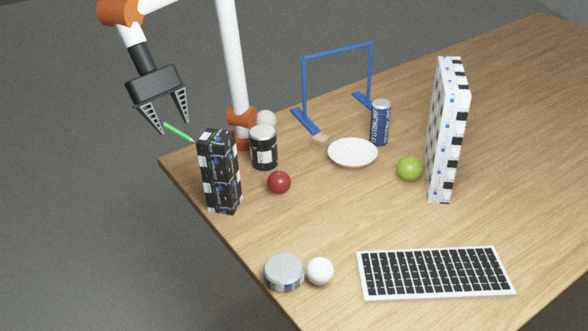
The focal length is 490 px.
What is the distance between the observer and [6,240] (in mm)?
2041

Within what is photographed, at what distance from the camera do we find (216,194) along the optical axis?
1157 mm

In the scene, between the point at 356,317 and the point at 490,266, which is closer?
the point at 356,317

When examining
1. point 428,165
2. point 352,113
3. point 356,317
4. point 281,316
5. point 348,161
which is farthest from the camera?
point 281,316

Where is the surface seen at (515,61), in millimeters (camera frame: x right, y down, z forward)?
(829, -389, 1818)

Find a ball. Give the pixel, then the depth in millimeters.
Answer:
[266,118], 1439 millimeters

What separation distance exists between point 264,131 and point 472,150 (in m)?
0.588

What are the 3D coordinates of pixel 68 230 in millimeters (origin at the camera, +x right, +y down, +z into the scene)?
(-962, 279, 2073)

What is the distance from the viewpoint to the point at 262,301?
1745 millimetres

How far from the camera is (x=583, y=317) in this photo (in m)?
1.645

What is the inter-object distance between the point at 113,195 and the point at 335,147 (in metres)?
1.314

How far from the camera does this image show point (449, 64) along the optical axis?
1137mm

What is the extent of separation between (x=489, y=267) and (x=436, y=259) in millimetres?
107

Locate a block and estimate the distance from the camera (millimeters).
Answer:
[320, 142], 1367 millimeters

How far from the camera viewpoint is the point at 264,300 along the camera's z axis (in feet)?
5.731

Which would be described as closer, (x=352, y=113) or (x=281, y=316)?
(x=352, y=113)

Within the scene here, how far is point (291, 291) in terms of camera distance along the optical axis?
0.988 m

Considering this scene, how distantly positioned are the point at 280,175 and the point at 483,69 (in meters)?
0.990

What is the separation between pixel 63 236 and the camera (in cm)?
204.9

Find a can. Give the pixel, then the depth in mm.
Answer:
[283, 272], 990 mm
